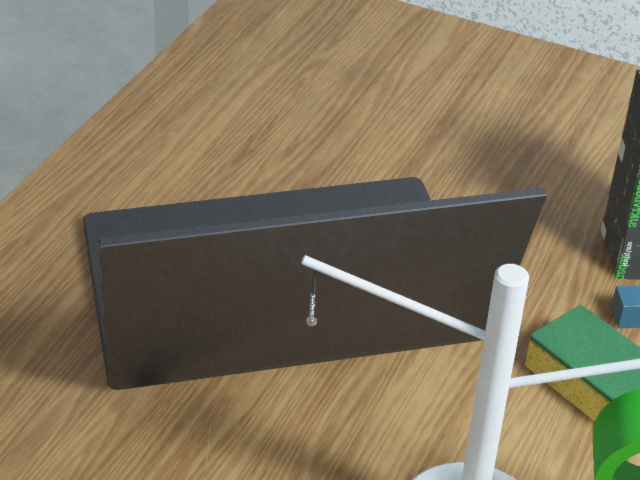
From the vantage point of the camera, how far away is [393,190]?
4.496ft

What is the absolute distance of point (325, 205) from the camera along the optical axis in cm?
134.8

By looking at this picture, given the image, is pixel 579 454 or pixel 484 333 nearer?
pixel 484 333

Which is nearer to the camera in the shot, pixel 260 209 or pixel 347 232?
pixel 347 232

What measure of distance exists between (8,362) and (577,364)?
19.19 inches

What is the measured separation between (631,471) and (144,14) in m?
2.11

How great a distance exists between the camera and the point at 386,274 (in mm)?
1098

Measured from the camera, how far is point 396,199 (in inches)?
53.52

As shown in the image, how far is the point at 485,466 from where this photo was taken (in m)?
1.00

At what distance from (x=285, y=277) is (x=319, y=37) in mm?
601

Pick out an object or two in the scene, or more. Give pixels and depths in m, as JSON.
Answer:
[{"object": "sponge", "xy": [580, 349], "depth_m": 1.167}]

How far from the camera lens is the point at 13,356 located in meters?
1.19

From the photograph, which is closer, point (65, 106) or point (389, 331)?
point (389, 331)

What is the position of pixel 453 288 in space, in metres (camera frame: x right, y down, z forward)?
(0.111, 0.040, 1.139)

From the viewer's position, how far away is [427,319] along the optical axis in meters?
1.17

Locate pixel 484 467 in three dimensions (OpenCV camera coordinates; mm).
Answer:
(121, 167, 1003)

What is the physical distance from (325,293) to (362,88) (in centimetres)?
47.9

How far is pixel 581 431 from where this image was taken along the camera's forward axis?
3.768 feet
